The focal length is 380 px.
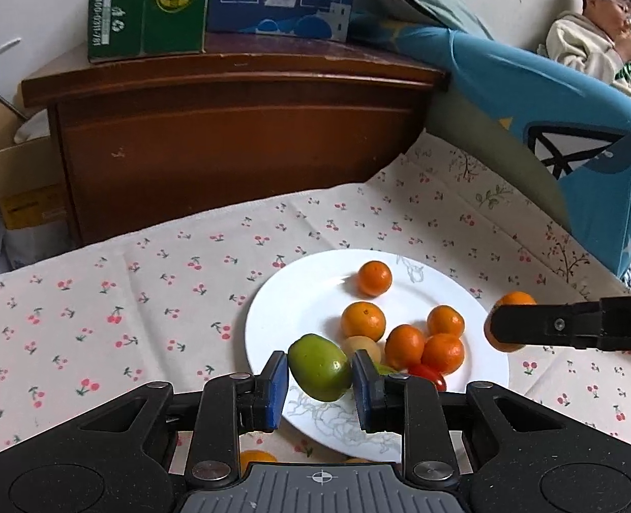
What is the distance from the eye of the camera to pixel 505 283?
367mm

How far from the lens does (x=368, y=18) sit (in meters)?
0.581

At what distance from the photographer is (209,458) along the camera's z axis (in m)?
0.063

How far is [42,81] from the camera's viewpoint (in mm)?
257

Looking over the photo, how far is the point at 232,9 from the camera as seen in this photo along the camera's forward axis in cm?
51.6

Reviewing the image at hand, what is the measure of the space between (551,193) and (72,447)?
0.410m

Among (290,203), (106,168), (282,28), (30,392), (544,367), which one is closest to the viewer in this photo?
(30,392)

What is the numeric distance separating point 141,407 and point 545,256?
38.9 cm

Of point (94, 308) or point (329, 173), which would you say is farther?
point (329, 173)

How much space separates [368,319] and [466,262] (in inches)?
7.11

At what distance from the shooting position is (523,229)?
36.3 cm

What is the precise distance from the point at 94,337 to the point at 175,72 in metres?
0.244

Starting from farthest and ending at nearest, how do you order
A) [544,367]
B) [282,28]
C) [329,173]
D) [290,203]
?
[282,28] > [329,173] > [290,203] > [544,367]

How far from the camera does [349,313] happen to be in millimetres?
273

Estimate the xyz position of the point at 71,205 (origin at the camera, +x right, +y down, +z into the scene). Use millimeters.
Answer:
(-273, -59, 360)

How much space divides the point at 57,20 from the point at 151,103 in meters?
0.475

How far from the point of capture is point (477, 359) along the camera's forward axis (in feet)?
0.893

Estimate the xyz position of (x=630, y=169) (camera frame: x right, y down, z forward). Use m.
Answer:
(0.282, -0.081, 0.249)

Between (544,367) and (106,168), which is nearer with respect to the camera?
(544,367)

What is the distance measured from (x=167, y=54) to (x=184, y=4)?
5.1 centimetres

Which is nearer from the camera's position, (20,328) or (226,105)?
(20,328)

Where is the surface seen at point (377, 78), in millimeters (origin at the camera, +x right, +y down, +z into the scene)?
(70, -205, 399)

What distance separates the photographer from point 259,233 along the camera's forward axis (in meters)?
0.377
